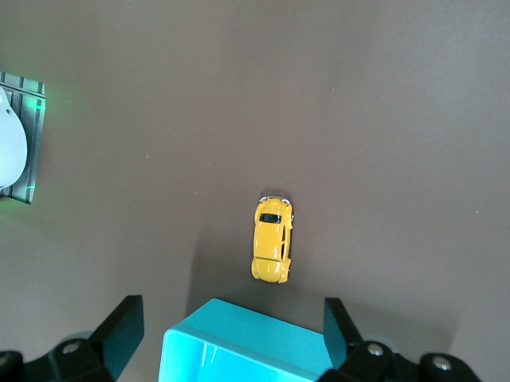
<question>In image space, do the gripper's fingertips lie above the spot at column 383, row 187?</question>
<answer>No.</answer>
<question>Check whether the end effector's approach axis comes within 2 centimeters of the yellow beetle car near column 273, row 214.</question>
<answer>no</answer>
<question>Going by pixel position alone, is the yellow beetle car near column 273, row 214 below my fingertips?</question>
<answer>No.</answer>
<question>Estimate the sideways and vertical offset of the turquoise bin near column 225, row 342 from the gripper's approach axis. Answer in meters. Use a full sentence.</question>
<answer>It's 0.021 meters to the left and 0.119 meters down in the gripper's frame.</answer>
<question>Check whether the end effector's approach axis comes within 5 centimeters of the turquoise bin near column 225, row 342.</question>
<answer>no</answer>
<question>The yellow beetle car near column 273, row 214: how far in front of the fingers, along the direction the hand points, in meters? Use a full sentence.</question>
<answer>Ignoring sideways offset, the yellow beetle car near column 273, row 214 is ahead of the fingertips along the gripper's axis by 0.203 meters.</answer>
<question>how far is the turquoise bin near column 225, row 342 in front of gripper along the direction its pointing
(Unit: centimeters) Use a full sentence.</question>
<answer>Moving straight along its axis, the tool tip reaches the level of the turquoise bin near column 225, row 342 after 15.0 centimeters.</answer>
